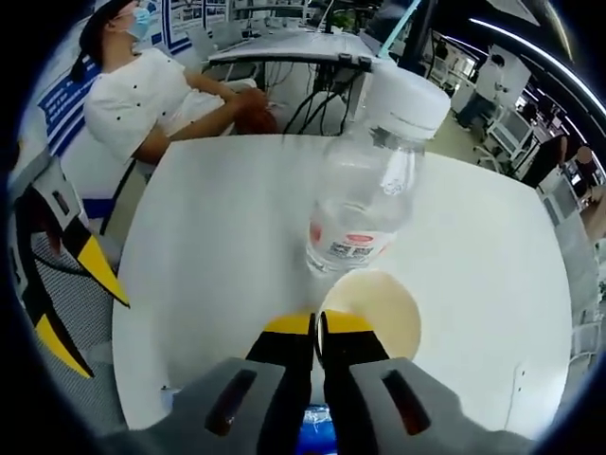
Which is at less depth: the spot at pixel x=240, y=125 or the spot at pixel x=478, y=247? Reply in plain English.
The spot at pixel x=478, y=247, by the look of it.

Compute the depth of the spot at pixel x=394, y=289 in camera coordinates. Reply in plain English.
The spot at pixel x=394, y=289 sits about 0.105 meters away.

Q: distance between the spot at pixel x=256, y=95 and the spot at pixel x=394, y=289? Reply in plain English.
roughly 0.641 meters

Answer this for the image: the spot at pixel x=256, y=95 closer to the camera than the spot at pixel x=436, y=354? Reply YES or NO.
NO.

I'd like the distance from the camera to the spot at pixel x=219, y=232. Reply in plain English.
I'd estimate 0.205 meters.

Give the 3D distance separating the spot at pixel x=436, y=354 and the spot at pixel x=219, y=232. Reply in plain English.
About 0.280 meters.

